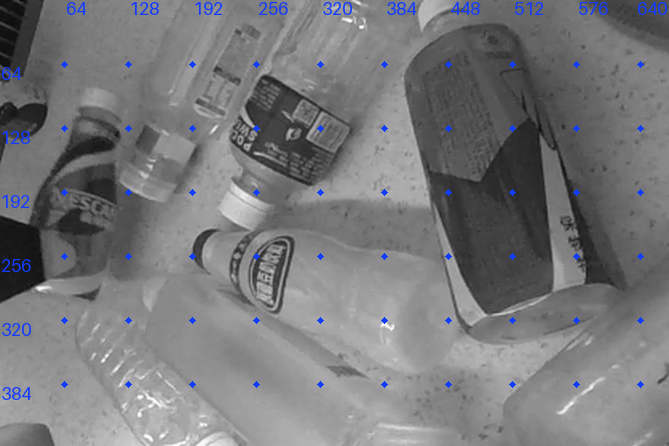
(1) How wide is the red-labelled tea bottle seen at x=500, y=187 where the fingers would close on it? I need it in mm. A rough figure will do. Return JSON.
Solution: {"result_mm": 62}
